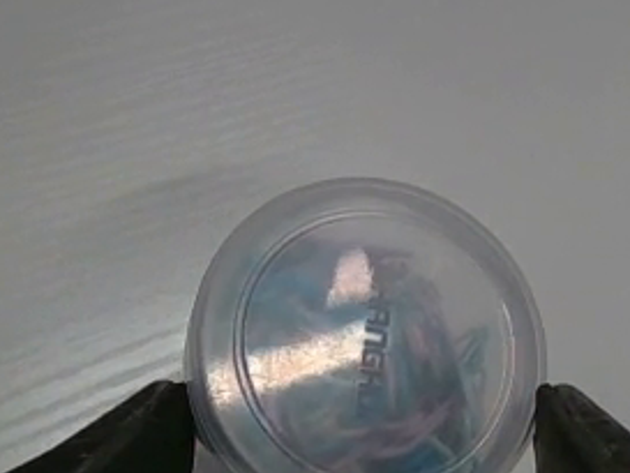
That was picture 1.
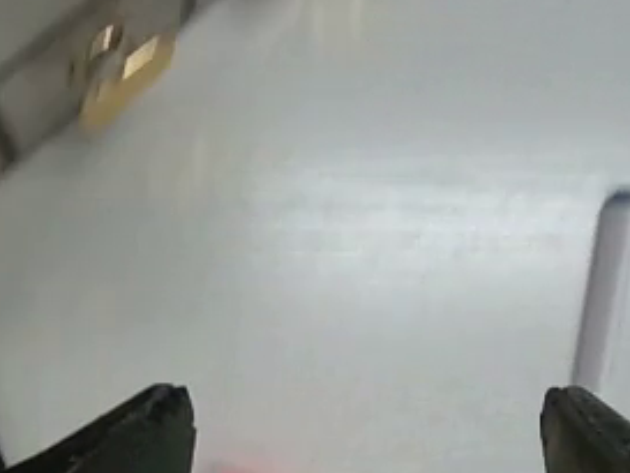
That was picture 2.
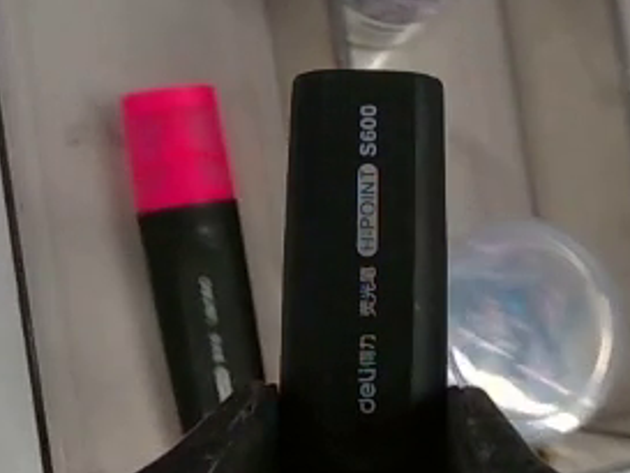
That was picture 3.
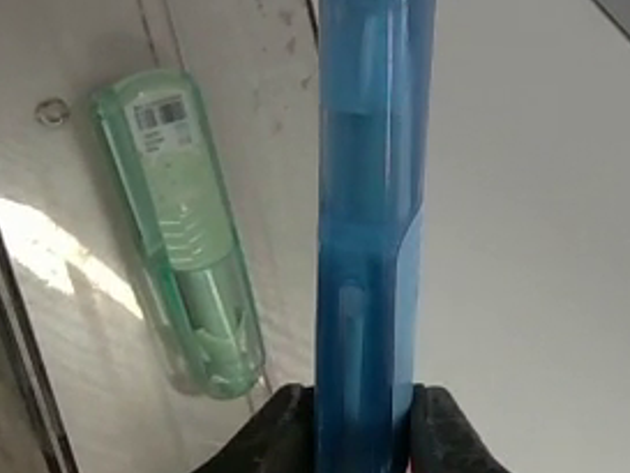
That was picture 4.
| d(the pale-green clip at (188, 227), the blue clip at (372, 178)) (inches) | 4.8 |
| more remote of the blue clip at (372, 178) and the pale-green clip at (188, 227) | pale-green clip |
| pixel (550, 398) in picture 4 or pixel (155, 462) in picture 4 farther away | pixel (550, 398) in picture 4 |
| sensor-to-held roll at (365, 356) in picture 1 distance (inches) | 5.5 |
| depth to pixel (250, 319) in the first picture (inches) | 5.5 |
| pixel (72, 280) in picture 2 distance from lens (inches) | 12.1 |
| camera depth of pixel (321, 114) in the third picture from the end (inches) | 13.1 |
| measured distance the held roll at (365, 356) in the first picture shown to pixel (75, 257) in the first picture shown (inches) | 2.9 |
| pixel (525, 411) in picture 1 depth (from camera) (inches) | 5.5 |
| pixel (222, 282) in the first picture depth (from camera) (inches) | 5.6 |
